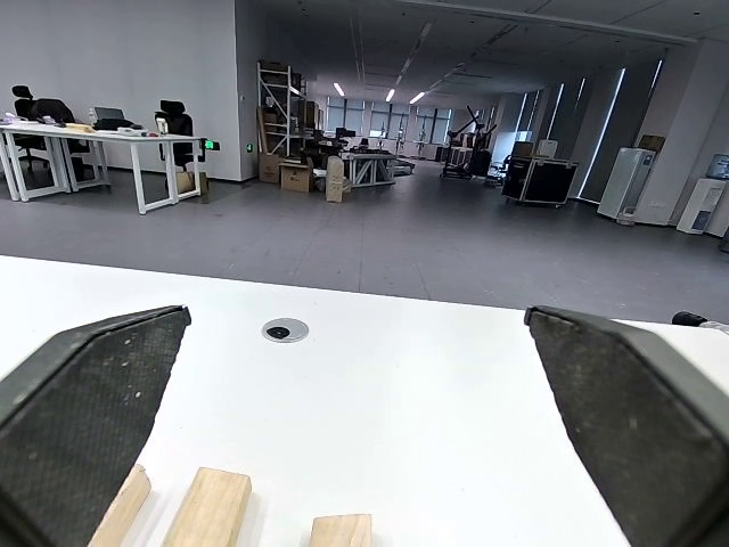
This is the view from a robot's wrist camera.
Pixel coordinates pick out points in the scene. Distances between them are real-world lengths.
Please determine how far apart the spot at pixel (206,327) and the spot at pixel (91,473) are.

37.8 centimeters

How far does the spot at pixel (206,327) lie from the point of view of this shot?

42.1 centimeters

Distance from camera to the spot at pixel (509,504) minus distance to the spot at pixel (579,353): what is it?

17.5 centimeters

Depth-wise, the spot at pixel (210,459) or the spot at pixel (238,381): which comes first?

the spot at pixel (210,459)

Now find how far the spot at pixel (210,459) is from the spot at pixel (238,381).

9.1 centimeters

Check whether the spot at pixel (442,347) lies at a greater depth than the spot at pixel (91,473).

yes

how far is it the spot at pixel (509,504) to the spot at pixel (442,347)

19.7 centimeters

